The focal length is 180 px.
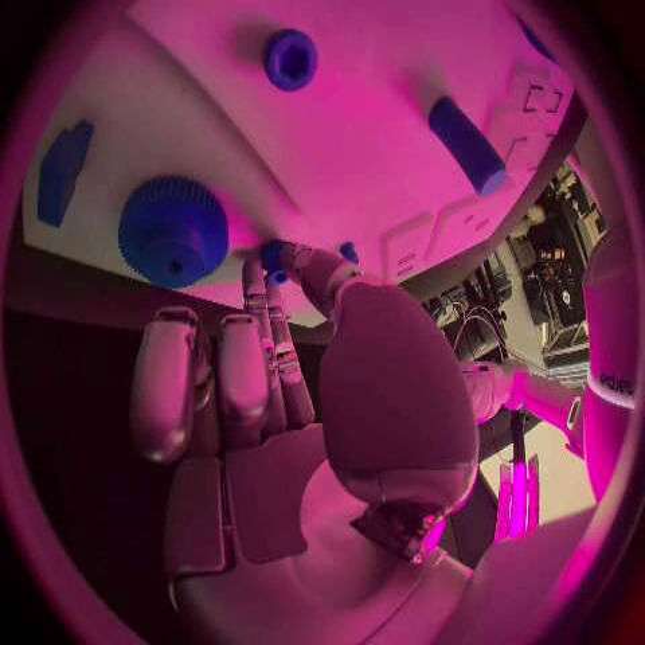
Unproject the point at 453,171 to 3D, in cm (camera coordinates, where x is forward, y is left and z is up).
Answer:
(9.8, -10.5, 9.3)

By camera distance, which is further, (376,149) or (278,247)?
(278,247)

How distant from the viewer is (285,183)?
0.080m

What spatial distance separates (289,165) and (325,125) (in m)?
0.022

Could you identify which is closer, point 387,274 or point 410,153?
point 410,153

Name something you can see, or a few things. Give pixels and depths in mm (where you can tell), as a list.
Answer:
- cylinder (466, 144)
- blue ring (289, 58)
- blue gear (171, 230): 59 mm

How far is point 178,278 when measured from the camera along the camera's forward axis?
0.265ft

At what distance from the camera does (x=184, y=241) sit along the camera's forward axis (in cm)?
6.5

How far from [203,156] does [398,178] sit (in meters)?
0.110

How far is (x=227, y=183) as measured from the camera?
7.2 centimetres

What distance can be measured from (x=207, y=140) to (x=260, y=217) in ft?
0.161

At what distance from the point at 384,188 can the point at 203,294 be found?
0.161m

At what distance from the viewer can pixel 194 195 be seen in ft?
0.205

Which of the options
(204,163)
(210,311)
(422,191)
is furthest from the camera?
(210,311)

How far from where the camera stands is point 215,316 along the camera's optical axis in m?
0.186

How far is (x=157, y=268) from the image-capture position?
6.8 centimetres

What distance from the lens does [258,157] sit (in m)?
0.067

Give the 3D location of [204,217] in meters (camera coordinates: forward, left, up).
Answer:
(0.069, 0.052, 0.039)
